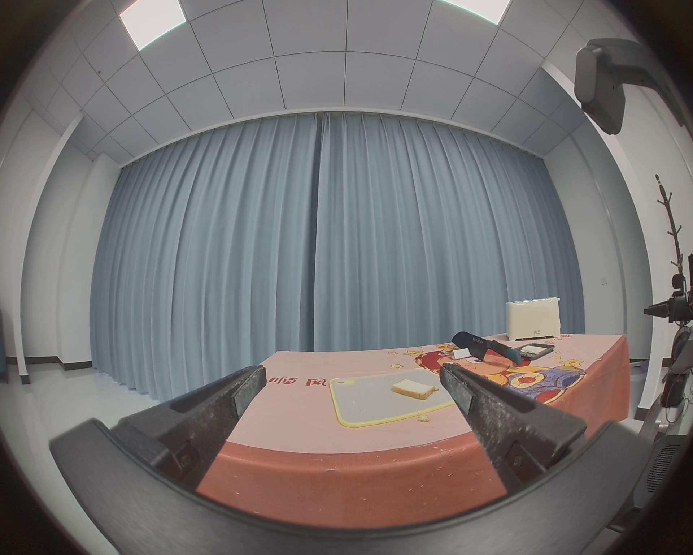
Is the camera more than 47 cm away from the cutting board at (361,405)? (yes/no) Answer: no
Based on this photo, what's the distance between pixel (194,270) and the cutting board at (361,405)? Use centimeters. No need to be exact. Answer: 160 cm
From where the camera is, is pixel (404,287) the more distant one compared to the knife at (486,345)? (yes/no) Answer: yes
